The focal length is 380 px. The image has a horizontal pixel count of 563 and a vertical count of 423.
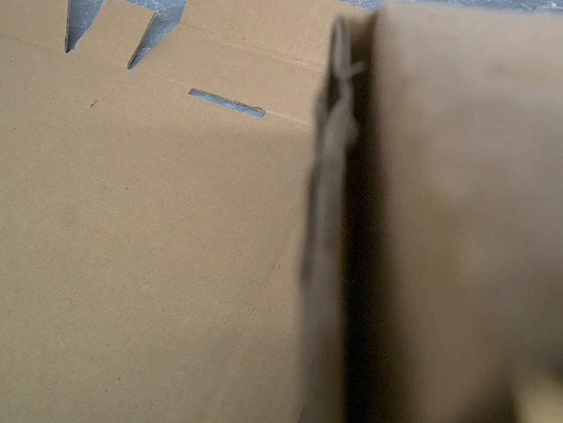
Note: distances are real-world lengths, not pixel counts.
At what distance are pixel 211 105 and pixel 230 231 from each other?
0.096 m

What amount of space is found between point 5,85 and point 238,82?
157 millimetres

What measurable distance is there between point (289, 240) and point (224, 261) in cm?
3.5

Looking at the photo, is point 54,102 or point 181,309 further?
point 54,102

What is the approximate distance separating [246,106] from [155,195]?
0.269ft

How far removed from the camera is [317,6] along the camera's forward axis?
0.281 m

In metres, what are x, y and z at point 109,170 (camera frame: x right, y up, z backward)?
(-0.098, 0.022, -0.242)

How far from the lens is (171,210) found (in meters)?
0.222

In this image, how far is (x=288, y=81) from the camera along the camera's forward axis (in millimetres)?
274

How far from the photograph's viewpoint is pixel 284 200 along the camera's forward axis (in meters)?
0.219

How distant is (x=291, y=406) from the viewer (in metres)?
0.163

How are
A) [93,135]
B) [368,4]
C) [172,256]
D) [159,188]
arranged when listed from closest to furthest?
[172,256], [159,188], [93,135], [368,4]

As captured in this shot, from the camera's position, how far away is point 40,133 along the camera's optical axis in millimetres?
263

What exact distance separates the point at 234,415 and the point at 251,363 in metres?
0.020

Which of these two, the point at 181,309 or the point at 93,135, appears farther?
the point at 93,135

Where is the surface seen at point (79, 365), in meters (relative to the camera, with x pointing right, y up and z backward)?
(-0.086, -0.063, -0.183)

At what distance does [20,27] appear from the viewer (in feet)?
1.045

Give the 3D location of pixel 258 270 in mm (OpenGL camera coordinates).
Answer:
(-10, -28, -198)

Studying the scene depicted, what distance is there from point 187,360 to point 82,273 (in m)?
0.071

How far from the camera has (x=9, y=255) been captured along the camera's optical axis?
0.216 metres

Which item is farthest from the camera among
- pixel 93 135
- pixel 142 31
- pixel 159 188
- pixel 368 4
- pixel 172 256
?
pixel 368 4

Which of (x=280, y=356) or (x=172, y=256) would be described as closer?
(x=280, y=356)

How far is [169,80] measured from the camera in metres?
0.282
